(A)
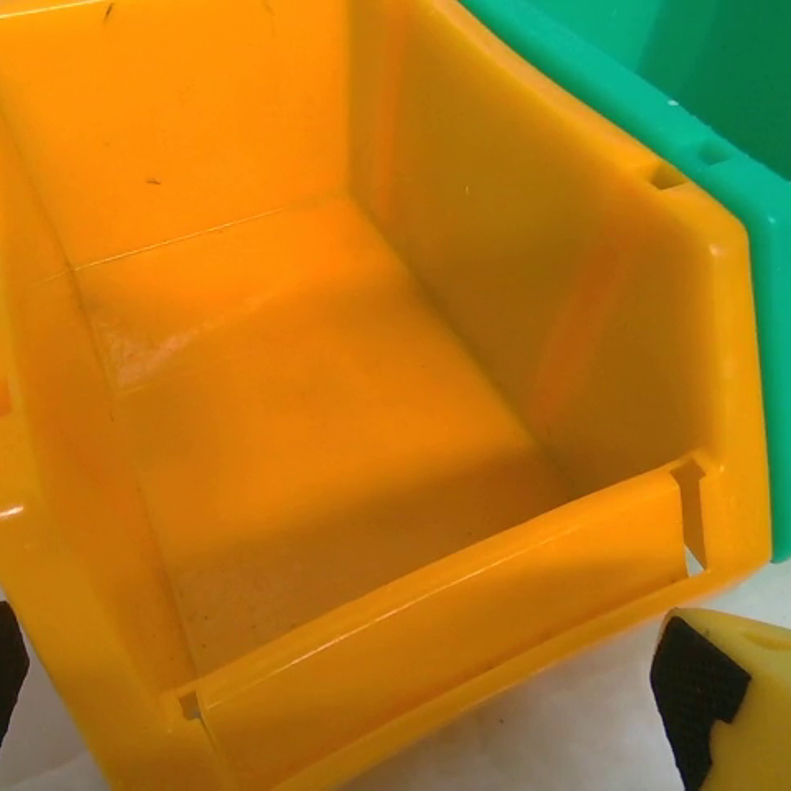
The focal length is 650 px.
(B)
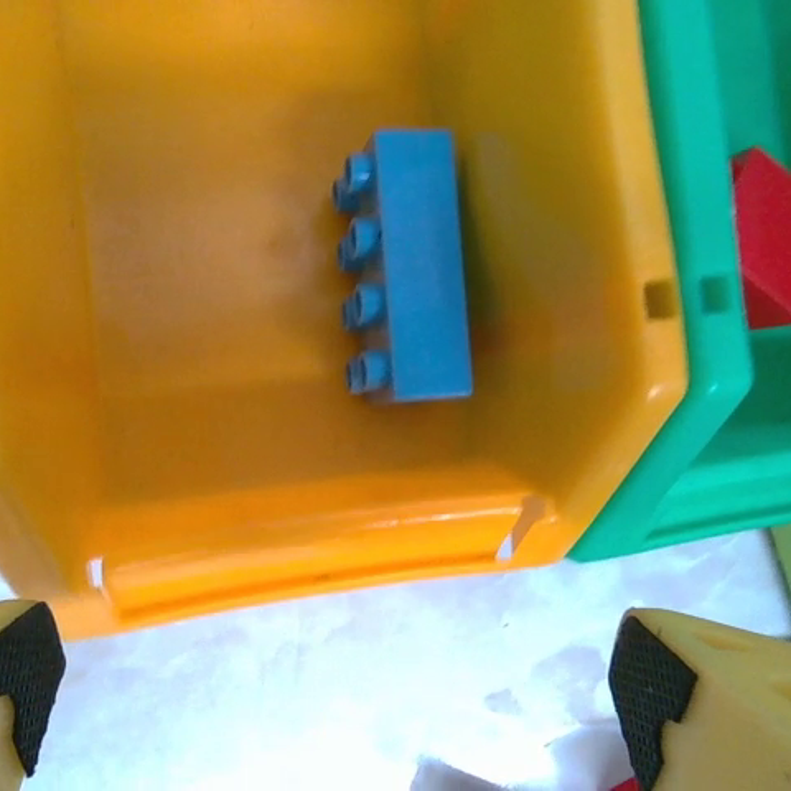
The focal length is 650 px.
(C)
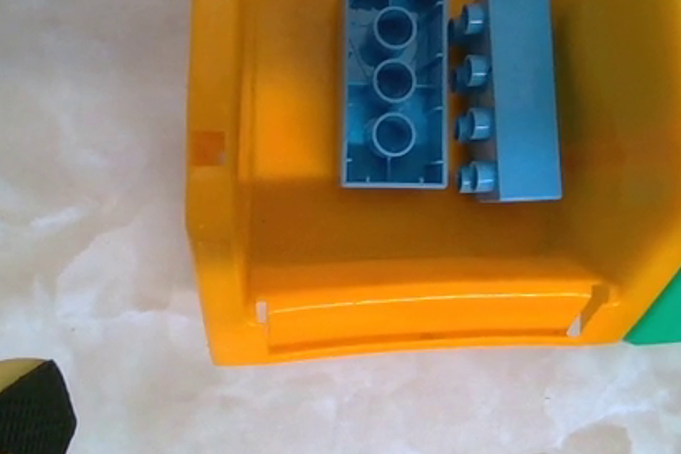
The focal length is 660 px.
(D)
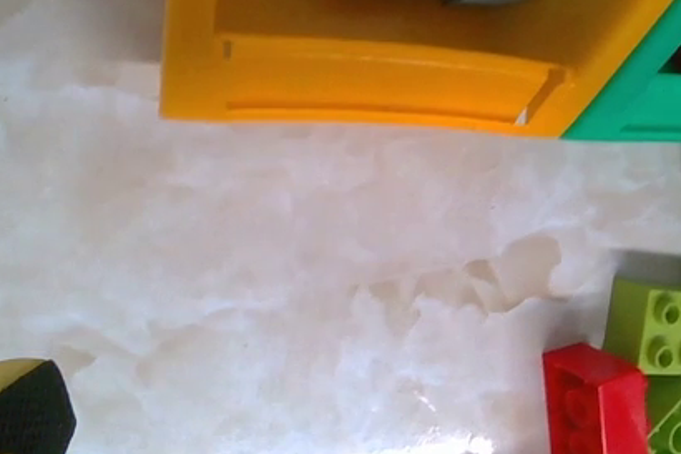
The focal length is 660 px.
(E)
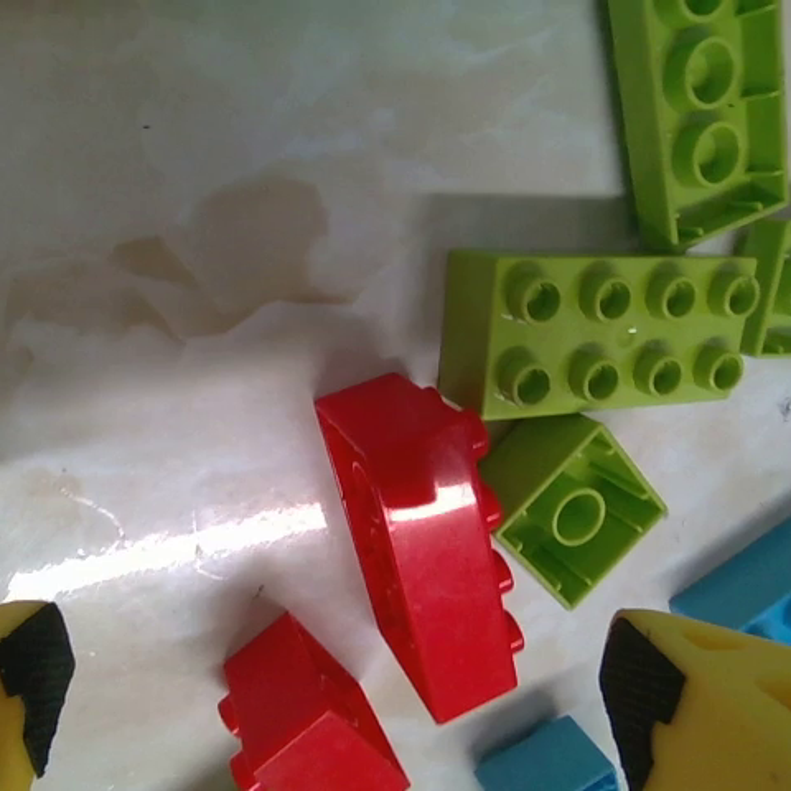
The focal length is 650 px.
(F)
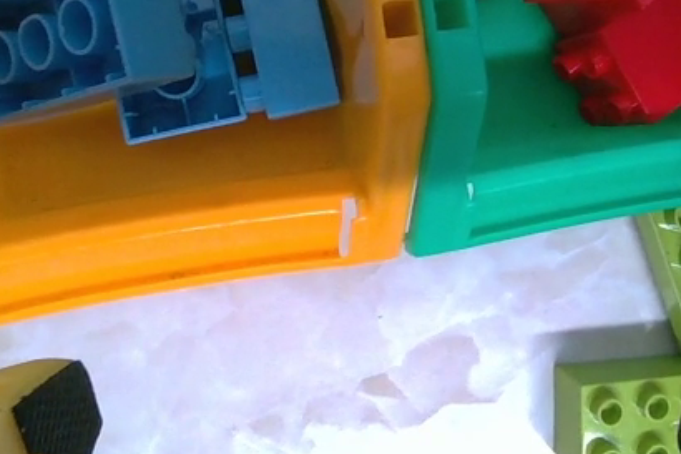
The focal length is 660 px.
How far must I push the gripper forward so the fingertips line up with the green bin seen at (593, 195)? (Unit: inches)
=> 3.5 inches
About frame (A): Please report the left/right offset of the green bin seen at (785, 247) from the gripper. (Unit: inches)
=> 2.9 inches right
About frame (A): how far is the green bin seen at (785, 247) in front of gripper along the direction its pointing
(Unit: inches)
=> 1.5 inches
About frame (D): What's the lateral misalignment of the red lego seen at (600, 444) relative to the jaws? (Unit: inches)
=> 2.9 inches right
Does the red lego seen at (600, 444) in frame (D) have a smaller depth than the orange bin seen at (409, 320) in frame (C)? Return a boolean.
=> false
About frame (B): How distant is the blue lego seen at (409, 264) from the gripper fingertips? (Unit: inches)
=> 3.5 inches
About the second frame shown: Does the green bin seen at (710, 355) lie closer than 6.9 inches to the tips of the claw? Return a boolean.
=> true
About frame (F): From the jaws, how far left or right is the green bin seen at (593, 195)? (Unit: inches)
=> 2.3 inches right
